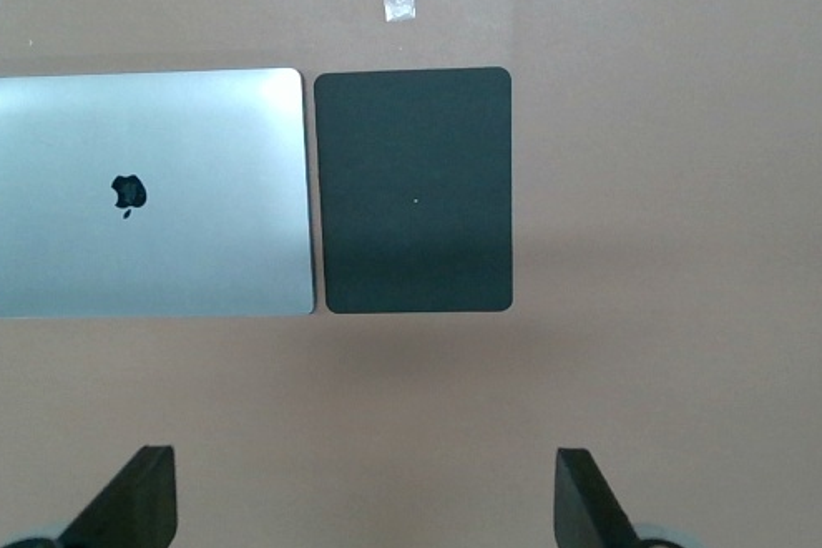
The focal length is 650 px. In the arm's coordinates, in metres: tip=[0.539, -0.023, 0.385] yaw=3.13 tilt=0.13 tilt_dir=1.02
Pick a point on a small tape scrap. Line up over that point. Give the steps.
Small tape scrap: at (397, 2)
Where the gripper would land: (424, 203)
Gap right in the image ≈ -0.018 m
Gap up in the image ≈ 0.164 m
Image right, in the arm's axes = (cos(yaw), sin(yaw)) = (cos(3.13), sin(3.13)) = (-1.000, 0.012)
Image up, in the arm's axes = (-sin(yaw), cos(yaw)) = (-0.012, -1.000)
Move = gap right * image right + gap up * image up = -0.018 * (-1.000, 0.012) + 0.164 * (-0.012, -1.000) = (0.016, -0.164) m
New position = tip + move = (0.539, -0.023) + (0.016, -0.164) = (0.555, -0.187) m
Distance to move = sqrt(0.016^2 + (-0.164)^2) = 0.165 m
Lined up already (within 0.02 m)? 0.165 >= 0.02, so no
